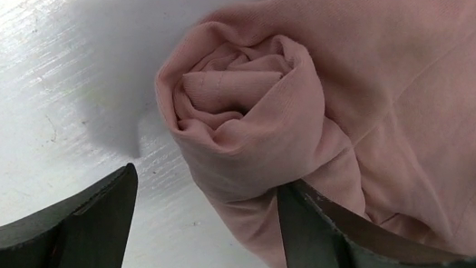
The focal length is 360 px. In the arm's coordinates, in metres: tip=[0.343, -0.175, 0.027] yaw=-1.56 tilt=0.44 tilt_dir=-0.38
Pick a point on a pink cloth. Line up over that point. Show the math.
Pink cloth: at (359, 82)
Spot straight below the gripper: (205, 176)
Gap right in the picture: about 0.058 m
Gap up in the picture: about 0.039 m
Picture right, in the arm's axes = (cos(yaw), sin(yaw)) = (cos(-1.56), sin(-1.56)) = (0.011, -1.000)
Picture up, in the arm's axes = (-sin(yaw), cos(yaw)) = (1.000, 0.011)
Move = gap right * picture right + gap up * picture up = 0.058 * (0.011, -1.000) + 0.039 * (1.000, 0.011) = (0.040, -0.058) m
Target = tip + move = (0.343, -0.175) + (0.040, -0.058) = (0.383, -0.233) m
Length of the move = sqrt(0.040^2 + (-0.058)^2) = 0.070 m
Lined up before moving (within 0.02 m)? 0.070 >= 0.02, so no
